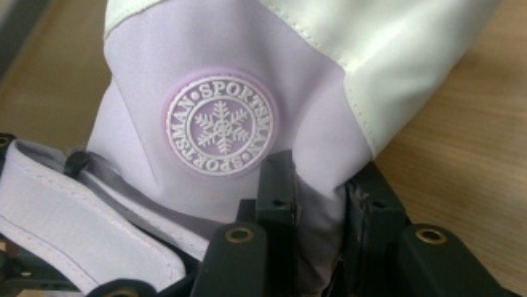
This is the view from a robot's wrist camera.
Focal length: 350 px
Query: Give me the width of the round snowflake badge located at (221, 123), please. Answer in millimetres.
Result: ~28 mm
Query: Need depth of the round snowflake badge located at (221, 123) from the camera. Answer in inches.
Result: ~3.5 in
